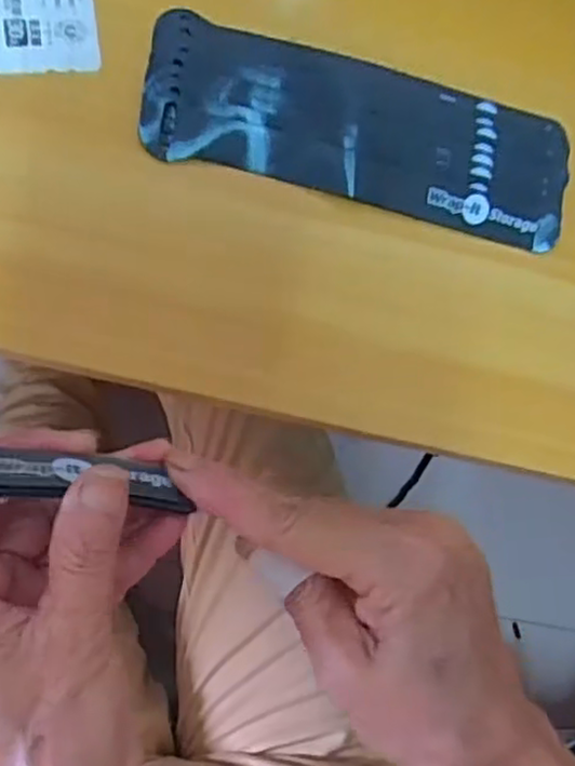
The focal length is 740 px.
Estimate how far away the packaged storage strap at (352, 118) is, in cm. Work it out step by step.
Edges: (144, 78), (568, 183)
Physical span ≈ 20.3 cm
Apparent span = √((568 - 144)² + (183 - 78)²) = 437 px
Depth = focal length × physical span / apparent span = 740 × 20.3 / 437 = 34.4 cm
